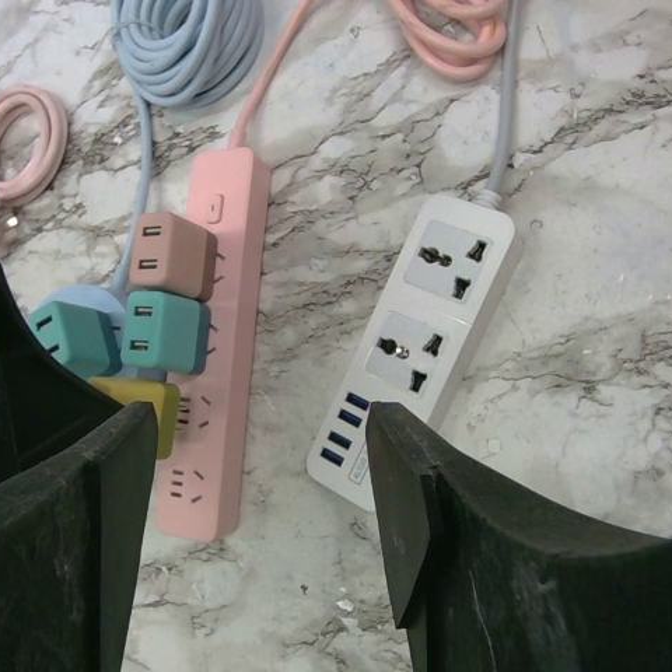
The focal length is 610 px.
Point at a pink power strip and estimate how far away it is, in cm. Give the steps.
Location: (198, 503)
Opposite edges: (194, 539), (231, 148)
Span in the image = sqrt((231 - 194)^2 + (539 - 148)^2) = 393 px
Physical span: about 22.8 cm
Distance = focal length * physical span / span in the image = 610 * 22.8 / 393 = 35.4 cm
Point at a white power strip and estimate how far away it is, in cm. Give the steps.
Location: (462, 251)
Opposite edges: (346, 498), (483, 208)
Span in the image = sqrt((483 - 346)^2 + (498 - 208)^2) = 321 px
Physical span: about 15.7 cm
Distance = focal length * physical span / span in the image = 610 * 15.7 / 321 = 29.8 cm
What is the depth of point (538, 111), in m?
0.32
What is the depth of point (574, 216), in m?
0.30
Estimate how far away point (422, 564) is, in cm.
9.6
